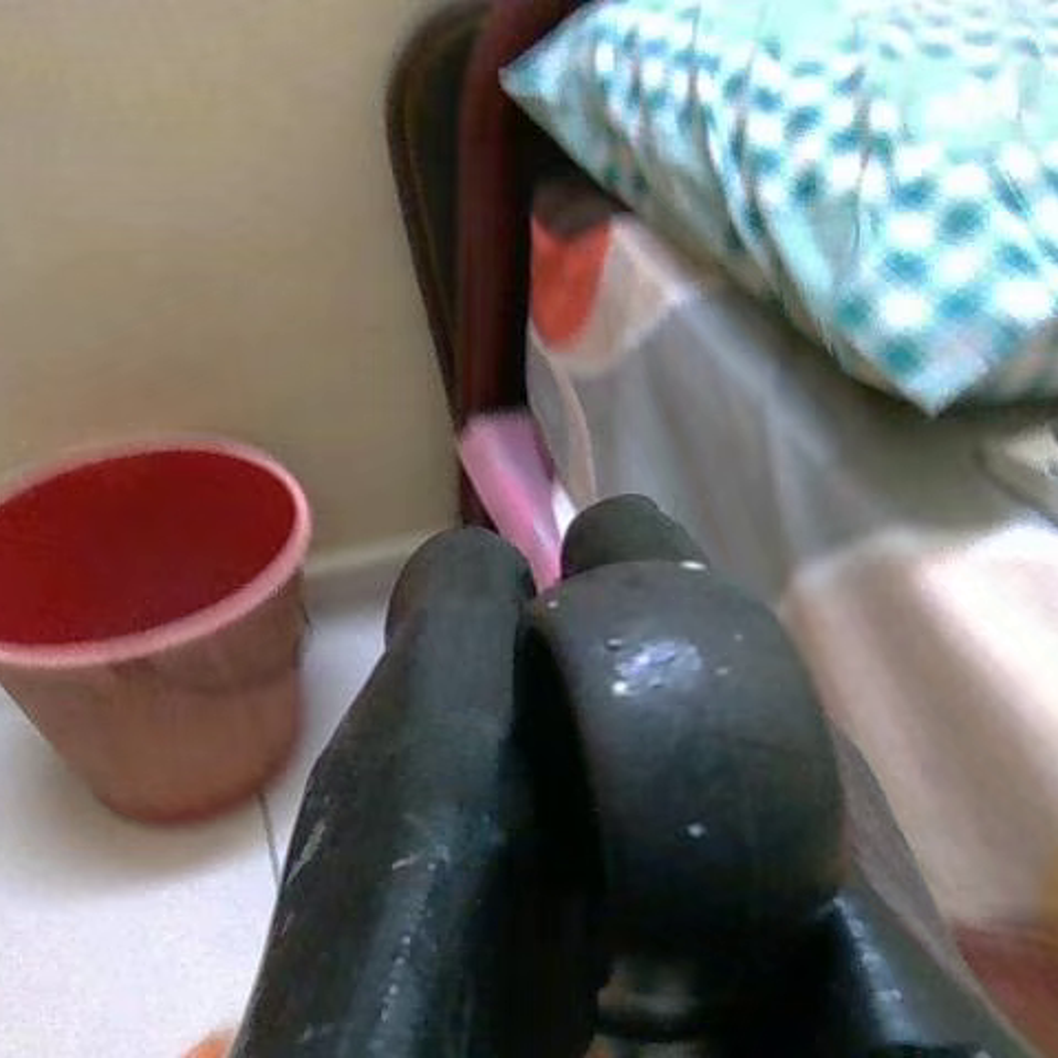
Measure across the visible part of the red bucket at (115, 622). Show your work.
Real span ≈ 32.5 cm
Edge pixels: (115, 450), (115, 807)
Apparent span = 807 - 450 = 357 px
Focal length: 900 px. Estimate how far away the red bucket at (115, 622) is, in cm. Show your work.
Depth = focal length · real span / apparent span = 900 · 32.5 / 357 = 81.9 cm
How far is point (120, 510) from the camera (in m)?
0.84
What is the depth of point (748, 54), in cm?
45.0
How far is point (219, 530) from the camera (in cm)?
85.3
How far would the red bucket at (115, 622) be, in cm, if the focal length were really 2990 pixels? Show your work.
Depth = focal length · real span / apparent span = 2990 · 32.5 / 357 = 272.2 cm
